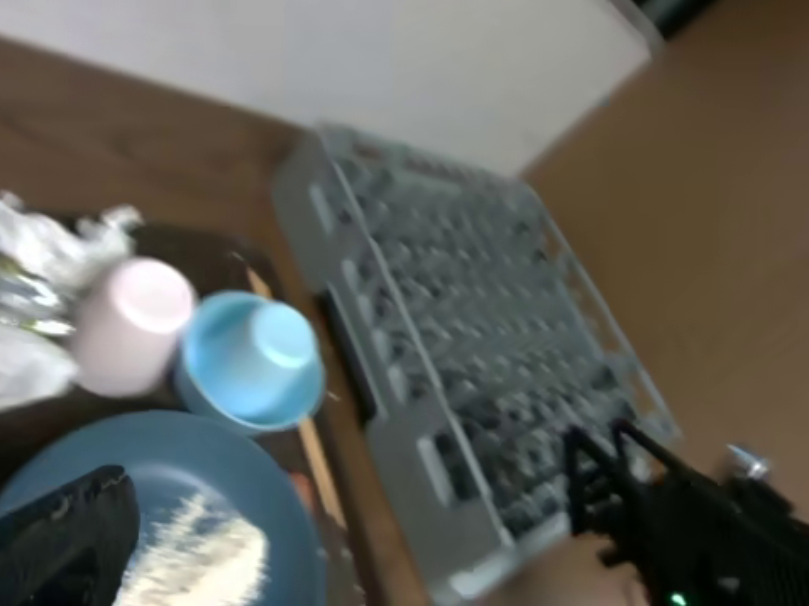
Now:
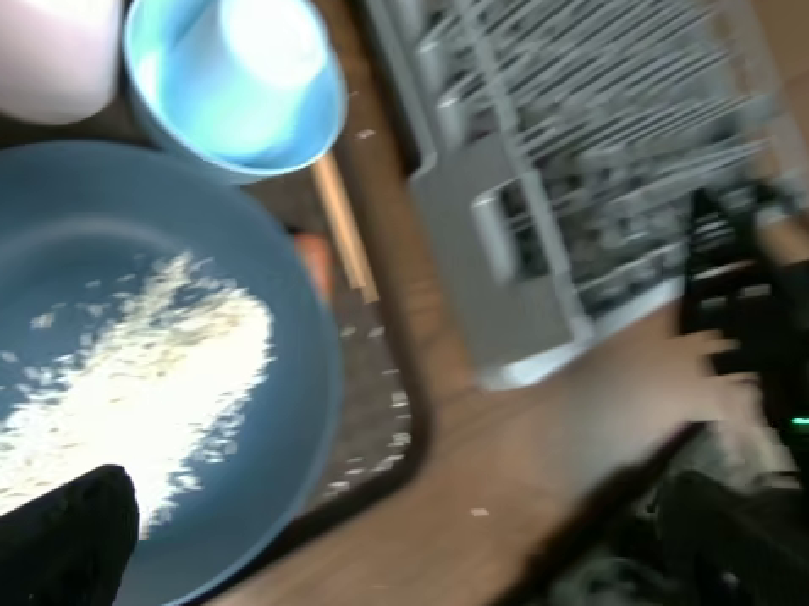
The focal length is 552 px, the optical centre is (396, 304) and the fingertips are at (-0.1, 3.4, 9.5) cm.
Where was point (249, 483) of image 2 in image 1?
out of view
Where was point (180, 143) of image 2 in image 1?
[213, 407]
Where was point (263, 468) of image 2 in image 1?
out of view
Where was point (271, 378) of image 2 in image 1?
[262, 593]
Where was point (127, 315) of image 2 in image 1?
[159, 541]
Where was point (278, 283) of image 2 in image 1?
[273, 512]
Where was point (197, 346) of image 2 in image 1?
[210, 565]
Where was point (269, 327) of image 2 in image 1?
[263, 549]
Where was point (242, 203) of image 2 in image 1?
[252, 449]
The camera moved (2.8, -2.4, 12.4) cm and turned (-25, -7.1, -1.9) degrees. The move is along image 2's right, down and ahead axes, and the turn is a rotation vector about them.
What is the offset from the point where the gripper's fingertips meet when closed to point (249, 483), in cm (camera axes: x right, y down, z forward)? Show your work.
Same point in image 1: out of view, so can't triangulate
Depth by eye ≈ 28.2 cm
Right of the camera = (x - centre x) * depth / focal length = (249 - 396) * 28.2 / 552 = -7.5 cm
Down from the camera = (y - centre y) * depth / focal length = (483 - 304) * 28.2 / 552 = 9.1 cm
From the fingertips = (right, down, depth) - fingertips = (-7.5, 9.1, 28.2) - (-0.1, 3.4, 9.5) = (-7.4, 5.7, 18.7) cm
Would the fingertips close on that exact spot? no
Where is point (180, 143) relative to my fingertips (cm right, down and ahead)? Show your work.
Same point in image 1: (213, 407)
Lens distortion: small
Without the rotation = (213, 407) rotated by (25, 7.1, 1.9) degrees = (286, 157)
Shift in x = 286 - 180 = 106 px
Pixels from centre = 286 - 396 = -110 px
Depth = (focal length * move right - pixels from centre * move ahead) / shift = (552 * 2.8 - (-110) * 12.4) / 106 = (1545.6 - (-1364)) / 106 = 2909.6 / 106 = 27.4 cm
Right of the camera ≈ -10.9 cm
Down from the camera ≈ -8.1 cm
From the fingertips = (right, down, depth) - fingertips = (-10.9, -8.1, 27.4) - (-0.1, 3.4, 9.5) = (-10.8, -11.5, 17.9) cm
Would the fingertips close on that exact spot? no
